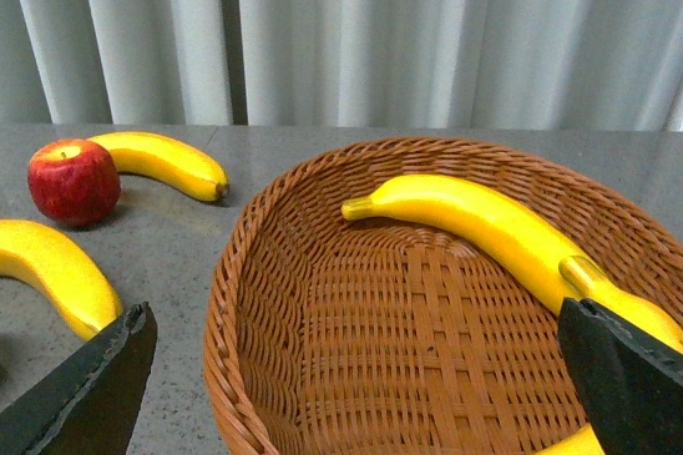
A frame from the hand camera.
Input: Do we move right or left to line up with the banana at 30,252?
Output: Left, as far as I can tell.
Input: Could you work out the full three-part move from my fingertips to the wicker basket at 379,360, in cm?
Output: Roughly 3.5 cm right, 14.4 cm down and 11.8 cm forward.
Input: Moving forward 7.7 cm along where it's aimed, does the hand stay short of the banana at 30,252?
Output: yes
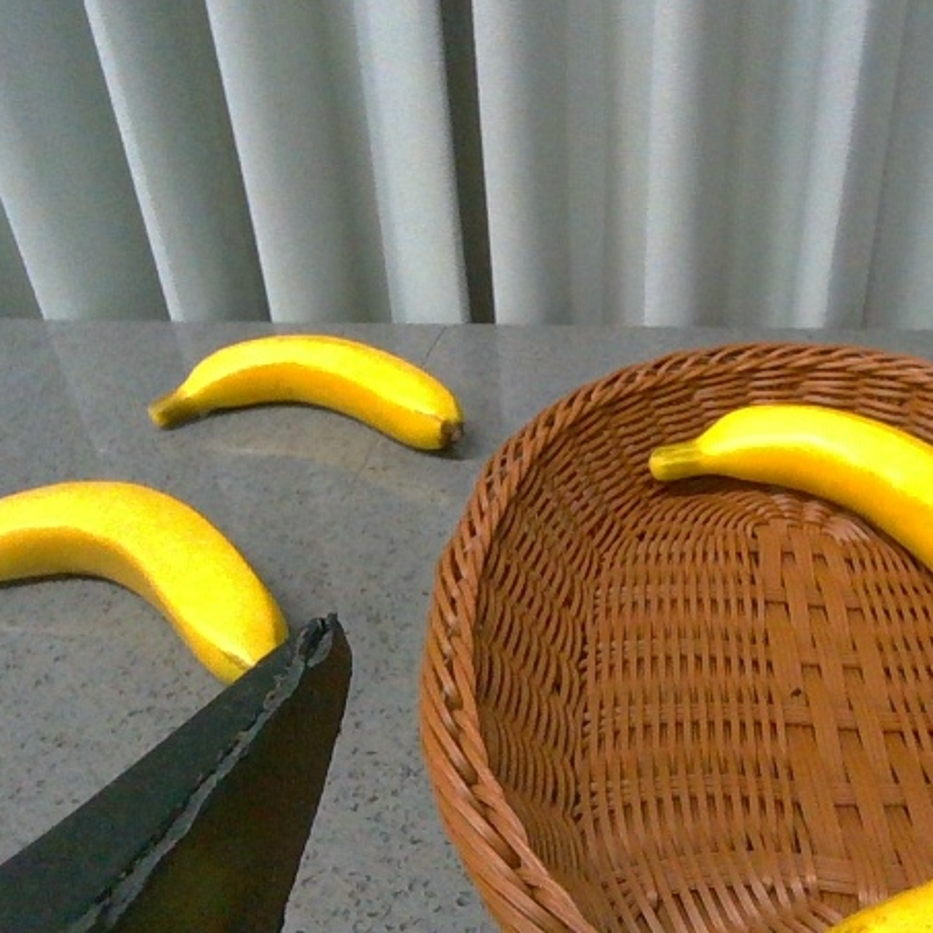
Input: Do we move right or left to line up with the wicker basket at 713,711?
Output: Right, as far as I can tell.
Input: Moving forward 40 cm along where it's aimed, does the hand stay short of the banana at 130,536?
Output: no
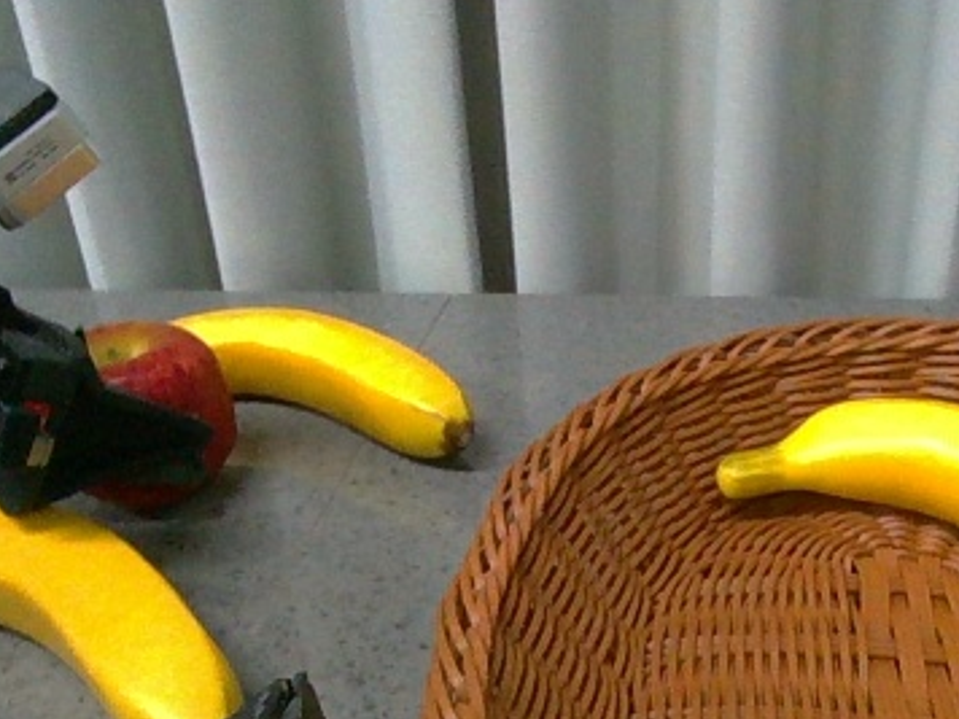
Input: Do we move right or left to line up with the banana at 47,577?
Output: Left, as far as I can tell.
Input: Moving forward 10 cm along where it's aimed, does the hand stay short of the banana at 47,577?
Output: yes
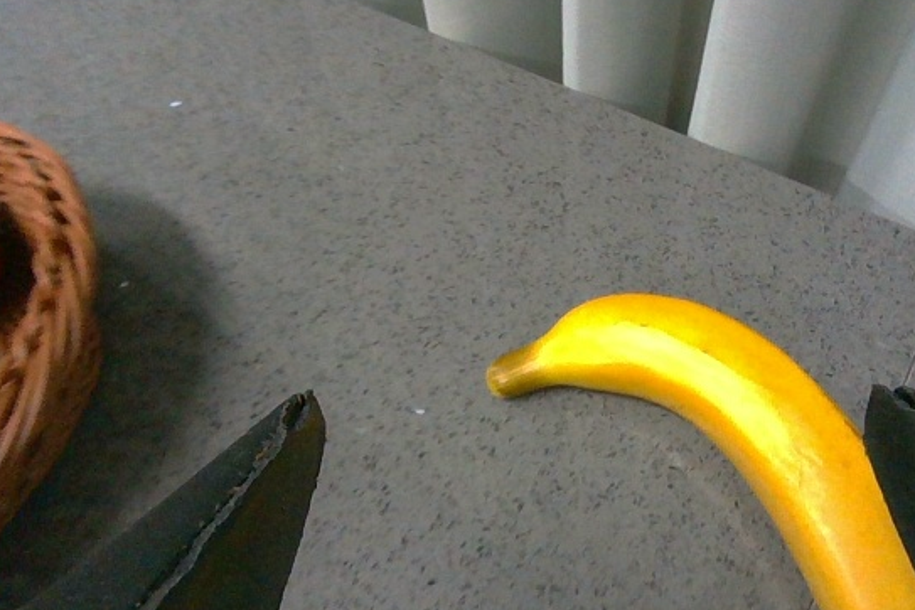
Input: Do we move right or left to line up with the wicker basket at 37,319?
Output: Left, as far as I can tell.
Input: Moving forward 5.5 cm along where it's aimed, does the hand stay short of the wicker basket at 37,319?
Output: yes
